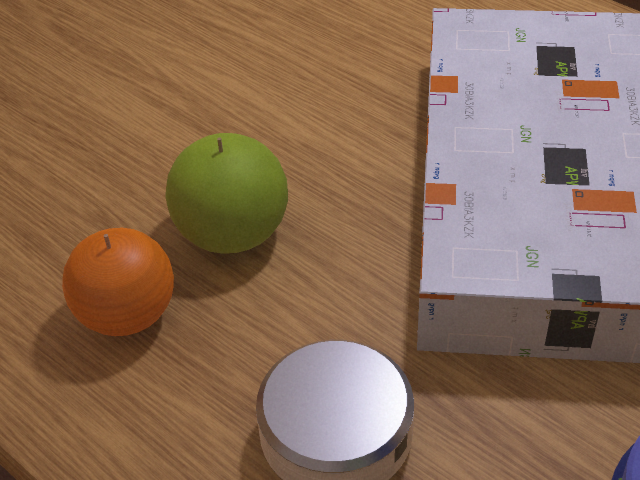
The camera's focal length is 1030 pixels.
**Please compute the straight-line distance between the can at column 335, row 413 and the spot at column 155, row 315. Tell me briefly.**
approx 0.133 meters

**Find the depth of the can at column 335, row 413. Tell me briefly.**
0.546 meters or so.

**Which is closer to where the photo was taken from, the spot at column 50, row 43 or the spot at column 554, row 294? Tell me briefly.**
The spot at column 554, row 294 is nearer the lens.

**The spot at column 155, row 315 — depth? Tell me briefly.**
0.611 meters.

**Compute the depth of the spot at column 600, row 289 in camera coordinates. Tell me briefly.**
Around 0.571 meters.

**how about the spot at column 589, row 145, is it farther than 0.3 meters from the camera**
yes

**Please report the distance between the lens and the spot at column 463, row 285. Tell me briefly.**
The depth is 0.577 meters.

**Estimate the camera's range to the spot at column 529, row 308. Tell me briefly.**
Close to 0.576 meters.

